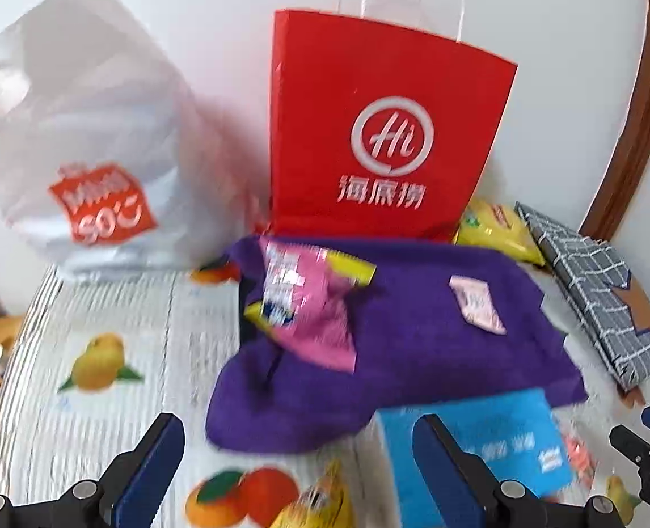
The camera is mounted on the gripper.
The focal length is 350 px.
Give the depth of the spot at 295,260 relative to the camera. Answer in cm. Estimated at 28.9 cm.
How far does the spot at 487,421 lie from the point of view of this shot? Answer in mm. It's 205 mm away.
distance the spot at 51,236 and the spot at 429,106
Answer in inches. It comes to 15.4 in.
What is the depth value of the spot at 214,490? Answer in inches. Looks like 7.7 in.
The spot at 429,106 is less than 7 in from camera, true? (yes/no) No
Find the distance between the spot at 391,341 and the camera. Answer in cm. I'd estimate 32.1 cm.
